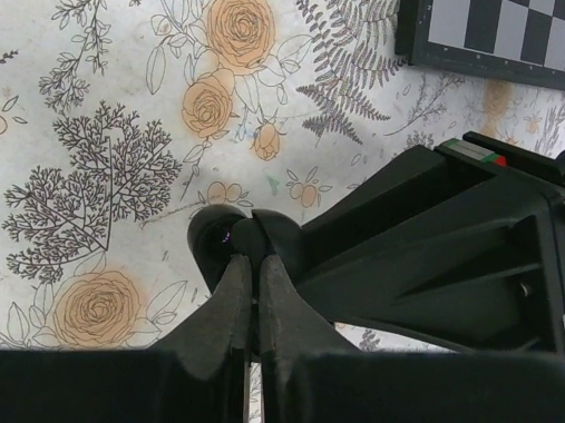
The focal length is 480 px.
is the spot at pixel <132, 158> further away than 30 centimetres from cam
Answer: no
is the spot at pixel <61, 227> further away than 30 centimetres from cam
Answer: no
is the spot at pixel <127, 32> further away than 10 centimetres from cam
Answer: yes
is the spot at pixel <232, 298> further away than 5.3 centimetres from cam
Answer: yes
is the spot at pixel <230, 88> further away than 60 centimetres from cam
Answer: no
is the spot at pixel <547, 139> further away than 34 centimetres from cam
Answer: yes
